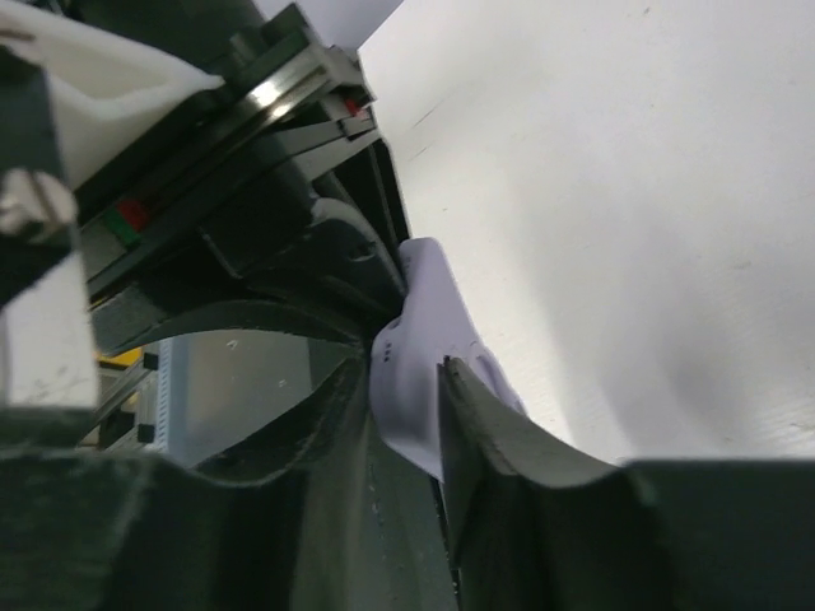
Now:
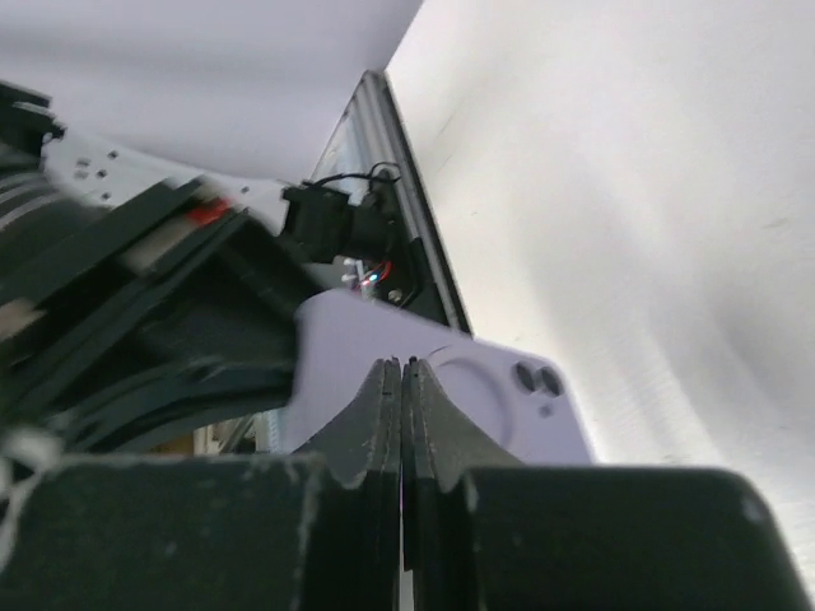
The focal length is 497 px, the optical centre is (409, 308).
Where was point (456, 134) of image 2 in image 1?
[434, 129]
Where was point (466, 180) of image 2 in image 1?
[440, 175]
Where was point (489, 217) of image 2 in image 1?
[463, 215]
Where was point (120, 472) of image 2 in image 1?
on the gripper
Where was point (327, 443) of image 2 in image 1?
on the gripper
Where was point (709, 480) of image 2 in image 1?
on the gripper
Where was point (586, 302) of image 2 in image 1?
[558, 308]
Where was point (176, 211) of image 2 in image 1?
moved
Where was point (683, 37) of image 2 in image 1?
[676, 88]
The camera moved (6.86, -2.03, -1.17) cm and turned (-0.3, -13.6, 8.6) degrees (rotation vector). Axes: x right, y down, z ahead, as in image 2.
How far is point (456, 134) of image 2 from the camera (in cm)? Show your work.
In image 1: (434, 129)
Lens distortion: small
Corrected for the turn = (434, 129) rotated by (0.3, 13.6, -8.6) degrees = (527, 109)
Shift in x = 527 - 456 = 71 px
Pixels from centre = 527 - 409 = 118 px
Depth = (focal length · move right - pixels from centre · move ahead) / shift = (497 · 6.86 - 118 · (-1.17)) / 71 = (3409.42 - (-138.06)) / 71 = 3547.48 / 71 = 50.0 cm
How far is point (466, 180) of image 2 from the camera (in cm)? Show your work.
In image 1: (440, 175)
Lens distortion: small
Corrected for the turn = (440, 175) rotated by (0.3, 13.6, -8.6) degrees = (540, 155)
Shift in x = 540 - 466 = 74 px
Pixels from centre = 540 - 409 = 131 px
Depth = (focal length · move right - pixels from centre · move ahead) / shift = (497 · 6.86 - 131 · (-1.17)) / 74 = (3409.42 - (-153.27)) / 74 = 3562.69 / 74 = 48.1 cm
